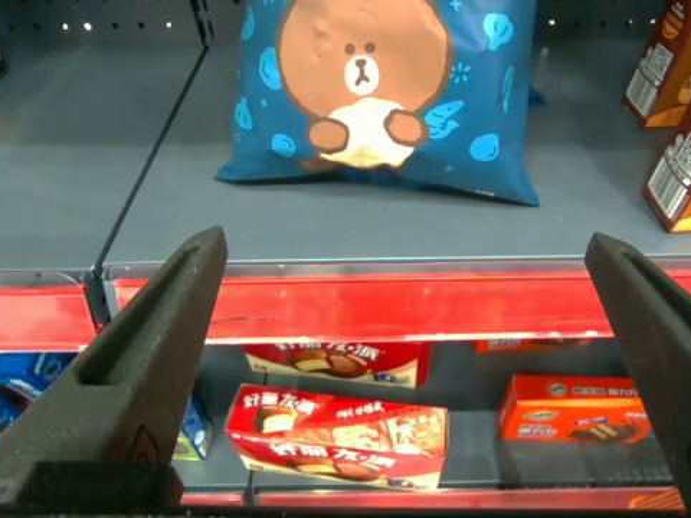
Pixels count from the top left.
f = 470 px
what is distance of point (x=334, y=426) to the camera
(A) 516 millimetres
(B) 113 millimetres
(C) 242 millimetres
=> (A)
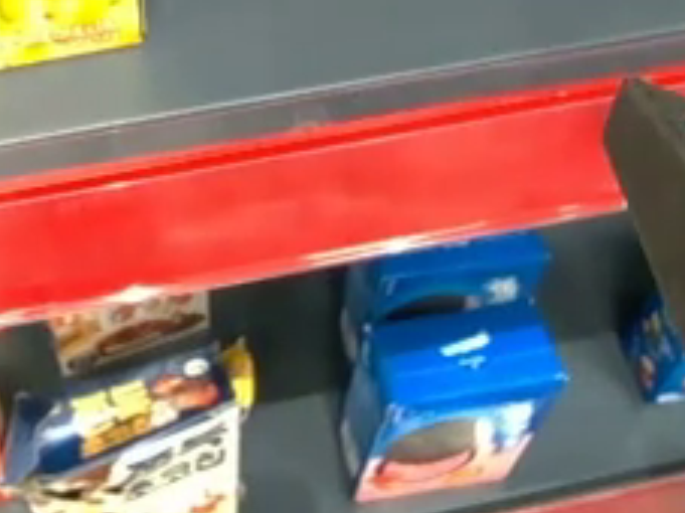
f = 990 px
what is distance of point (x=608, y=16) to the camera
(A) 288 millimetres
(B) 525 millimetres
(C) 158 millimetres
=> (A)
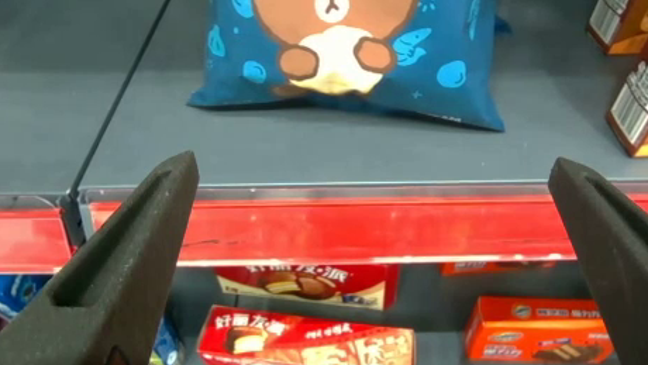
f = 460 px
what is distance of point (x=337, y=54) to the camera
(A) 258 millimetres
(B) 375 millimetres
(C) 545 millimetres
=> (A)
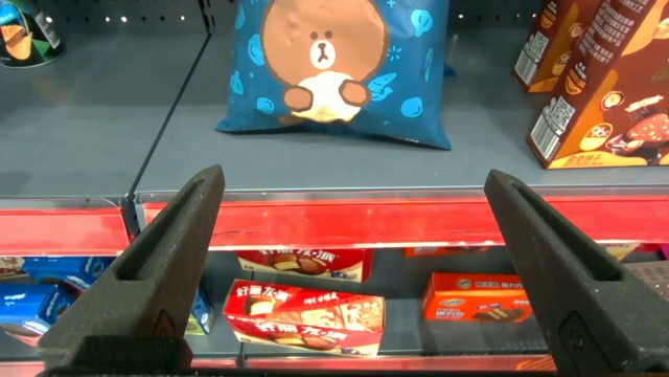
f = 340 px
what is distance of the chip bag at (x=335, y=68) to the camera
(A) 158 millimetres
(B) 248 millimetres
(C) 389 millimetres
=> (B)
